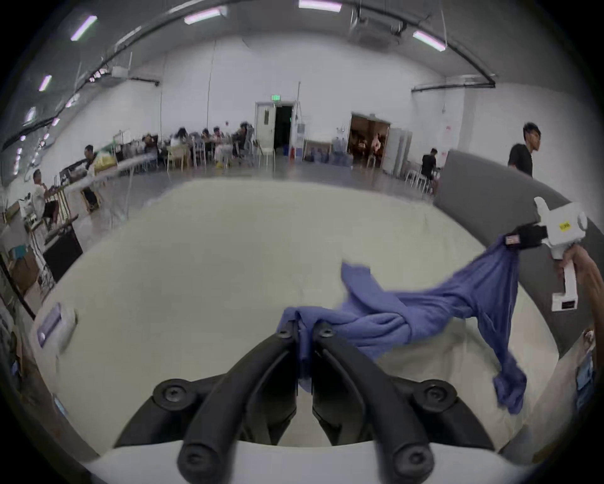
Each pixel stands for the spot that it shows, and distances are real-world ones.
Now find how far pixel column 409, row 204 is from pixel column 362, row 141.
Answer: 6.90 metres
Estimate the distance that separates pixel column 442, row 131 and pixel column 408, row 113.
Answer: 1.80 metres
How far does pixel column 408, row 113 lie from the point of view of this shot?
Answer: 5.15 metres
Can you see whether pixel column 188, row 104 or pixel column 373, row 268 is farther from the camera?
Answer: pixel column 188, row 104
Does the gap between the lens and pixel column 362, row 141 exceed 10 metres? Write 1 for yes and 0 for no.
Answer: 0
